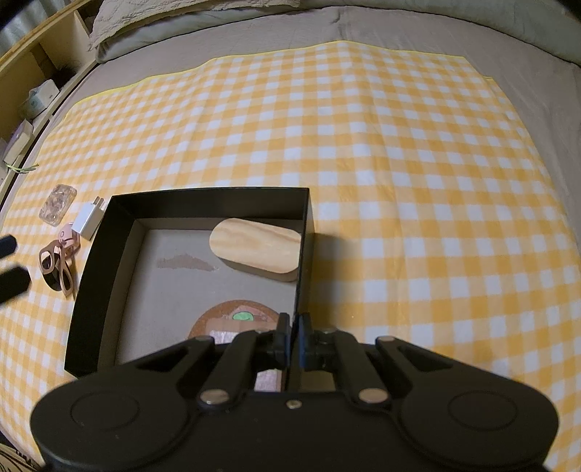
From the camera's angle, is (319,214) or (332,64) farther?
(332,64)

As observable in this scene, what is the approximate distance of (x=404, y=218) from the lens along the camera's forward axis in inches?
9.60

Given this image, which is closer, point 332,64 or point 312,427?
point 312,427

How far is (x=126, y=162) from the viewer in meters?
0.346

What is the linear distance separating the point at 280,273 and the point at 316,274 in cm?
3.5

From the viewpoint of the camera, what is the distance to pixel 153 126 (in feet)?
1.228

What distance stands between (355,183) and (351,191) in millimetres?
10

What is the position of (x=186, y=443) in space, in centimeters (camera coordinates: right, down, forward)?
(-2.0, 3.5, 3.8)

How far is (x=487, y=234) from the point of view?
22.4 centimetres

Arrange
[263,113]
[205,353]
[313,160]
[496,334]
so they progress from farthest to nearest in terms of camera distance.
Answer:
[263,113] → [313,160] → [496,334] → [205,353]

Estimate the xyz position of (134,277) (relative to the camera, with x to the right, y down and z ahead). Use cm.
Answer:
(-17.5, 2.8, 25.5)

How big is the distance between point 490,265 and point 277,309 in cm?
20.4

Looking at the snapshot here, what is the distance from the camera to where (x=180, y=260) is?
25.4 centimetres

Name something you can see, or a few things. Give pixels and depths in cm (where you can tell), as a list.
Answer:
- oval light-wood block (256,249): 22.2 cm
- yellow-and-white checked cloth (399,163): 27.1 cm
- white charger (88,222): 28.6 cm
- clear case (58,205)
- square tan coaster (225,336)
- round cork coaster (225,314): 21.8 cm

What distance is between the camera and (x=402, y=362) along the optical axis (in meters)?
0.067

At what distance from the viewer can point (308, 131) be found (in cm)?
30.6

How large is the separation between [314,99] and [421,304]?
0.957 ft

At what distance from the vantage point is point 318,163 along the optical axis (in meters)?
0.282
